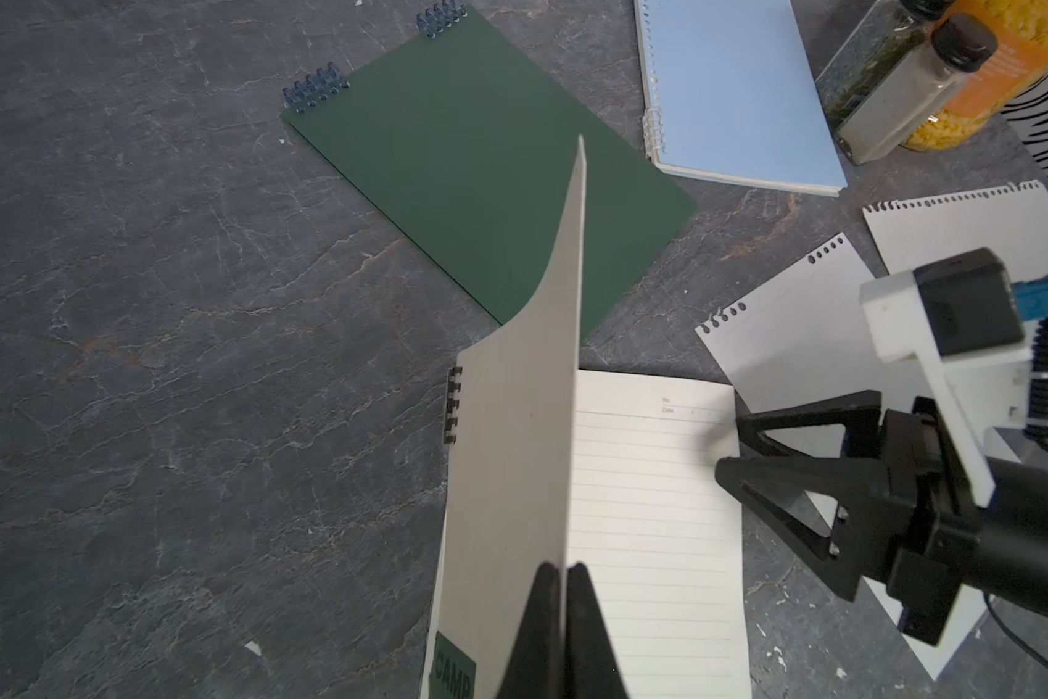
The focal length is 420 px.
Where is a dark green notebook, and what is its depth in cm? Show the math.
Pixel: (450, 129)
Endpoints: (377, 59), (627, 289)
Size in the image = √((627 − 377)² + (289 − 59)²) = 340 px
True size ≈ 26.2 cm
Depth = focal length × true size ÷ size in the image = 420 × 26.2 ÷ 340 = 32.4 cm
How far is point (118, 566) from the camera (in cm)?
20.2
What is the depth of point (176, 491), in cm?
21.6
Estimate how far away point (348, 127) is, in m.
0.305
